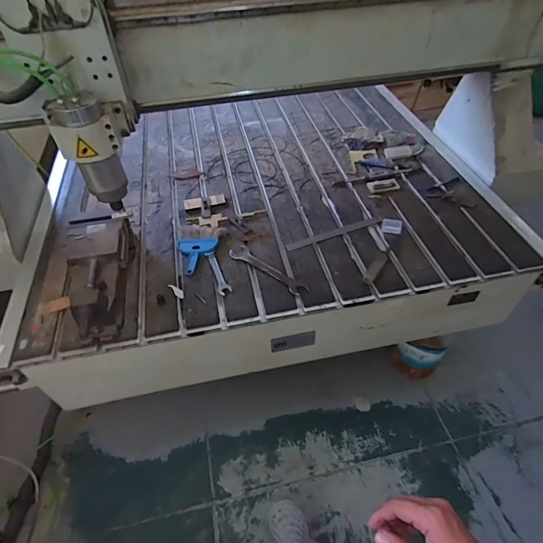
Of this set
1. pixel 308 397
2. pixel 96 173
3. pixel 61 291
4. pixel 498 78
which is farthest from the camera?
pixel 308 397

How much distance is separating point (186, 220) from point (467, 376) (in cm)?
133.1

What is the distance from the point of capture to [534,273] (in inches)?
40.89

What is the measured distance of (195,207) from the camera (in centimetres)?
123.0

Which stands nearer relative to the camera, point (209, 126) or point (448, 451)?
point (448, 451)

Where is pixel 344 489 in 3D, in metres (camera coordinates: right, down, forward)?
(0.261, 0.782, 1.350)

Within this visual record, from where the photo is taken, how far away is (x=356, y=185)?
1.308 m

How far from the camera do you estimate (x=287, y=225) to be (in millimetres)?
1176

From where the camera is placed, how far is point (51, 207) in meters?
1.305

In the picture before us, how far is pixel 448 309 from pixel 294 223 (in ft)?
1.684

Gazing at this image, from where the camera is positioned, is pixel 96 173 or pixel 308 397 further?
pixel 308 397

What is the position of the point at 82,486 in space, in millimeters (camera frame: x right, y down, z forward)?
(-690, 788, 1377)

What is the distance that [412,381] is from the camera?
1.592m

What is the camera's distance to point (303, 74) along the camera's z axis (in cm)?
105.5

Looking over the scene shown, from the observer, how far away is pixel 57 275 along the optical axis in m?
1.055

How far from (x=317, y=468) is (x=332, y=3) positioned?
1469 mm

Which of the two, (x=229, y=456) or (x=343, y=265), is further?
(x=229, y=456)

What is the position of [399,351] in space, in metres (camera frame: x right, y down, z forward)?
(0.530, 0.329, 1.558)

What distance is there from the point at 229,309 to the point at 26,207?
0.819 meters

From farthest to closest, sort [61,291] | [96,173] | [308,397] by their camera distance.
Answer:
1. [308,397]
2. [61,291]
3. [96,173]

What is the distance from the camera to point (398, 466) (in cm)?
138.4

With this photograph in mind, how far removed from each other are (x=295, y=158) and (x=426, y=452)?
1210 mm

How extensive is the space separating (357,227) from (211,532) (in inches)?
44.39
